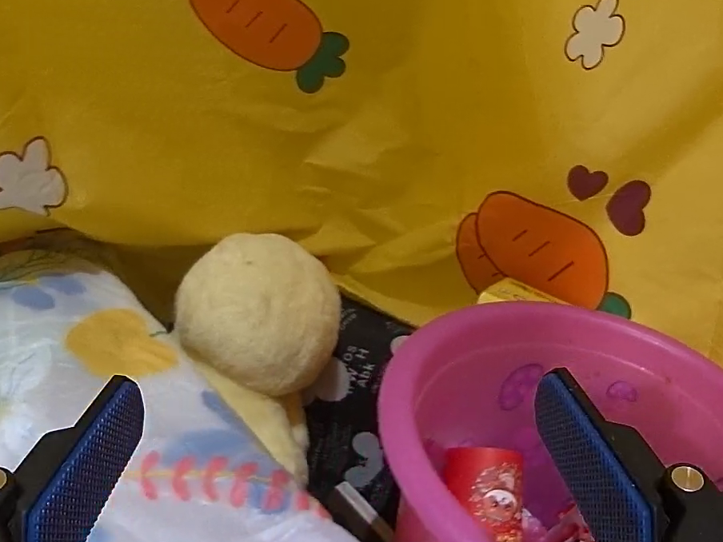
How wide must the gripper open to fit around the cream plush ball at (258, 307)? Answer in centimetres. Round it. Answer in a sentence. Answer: To fit around the cream plush ball at (258, 307), the fingers should spread 13 cm.
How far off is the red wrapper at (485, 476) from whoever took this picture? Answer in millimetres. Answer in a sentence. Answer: Along the camera's viewing axis, the red wrapper at (485, 476) is 267 mm out.
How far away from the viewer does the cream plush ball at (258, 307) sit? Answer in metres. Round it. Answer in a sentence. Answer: Relative to the camera, the cream plush ball at (258, 307) sits at a depth of 0.36 m.
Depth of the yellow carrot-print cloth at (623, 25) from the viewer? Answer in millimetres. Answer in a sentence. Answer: The yellow carrot-print cloth at (623, 25) lies at roughly 317 mm from the camera.
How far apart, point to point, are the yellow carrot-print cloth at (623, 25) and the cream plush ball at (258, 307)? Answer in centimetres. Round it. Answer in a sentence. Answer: Measured in 3D, the distance from the yellow carrot-print cloth at (623, 25) to the cream plush ball at (258, 307) is 37 cm.
